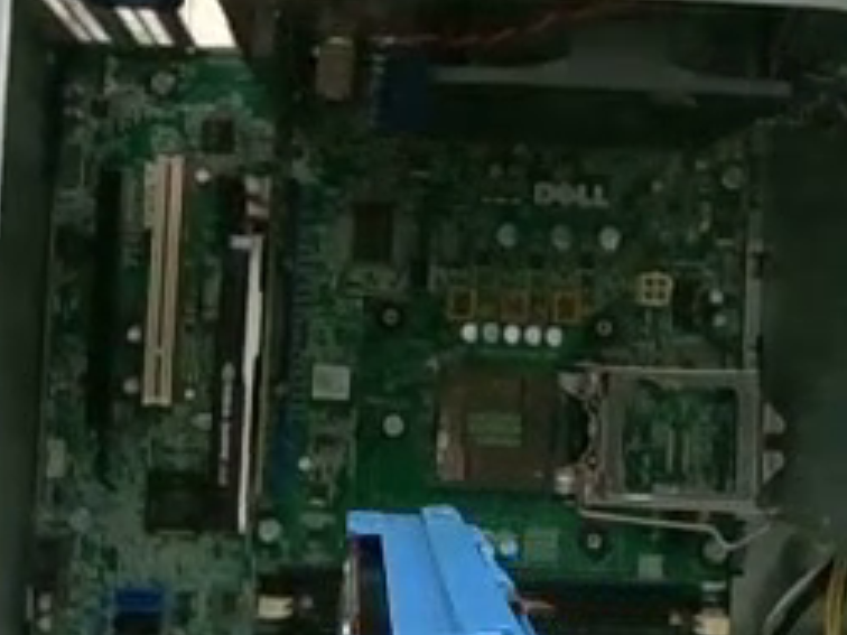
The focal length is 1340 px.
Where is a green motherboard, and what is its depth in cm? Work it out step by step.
Pixel: (324, 310)
Edge pixels: (49, 390), (760, 437)
Size in pixels = √((760 - 49)² + (437 - 390)²) = 713 px
True size ≈ 24.5 cm
Distance = focal length × true size / size in pixels = 1340 × 24.5 / 713 = 46.0 cm
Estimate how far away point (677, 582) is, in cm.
46.4
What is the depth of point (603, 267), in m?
0.468
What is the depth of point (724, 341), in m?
0.467
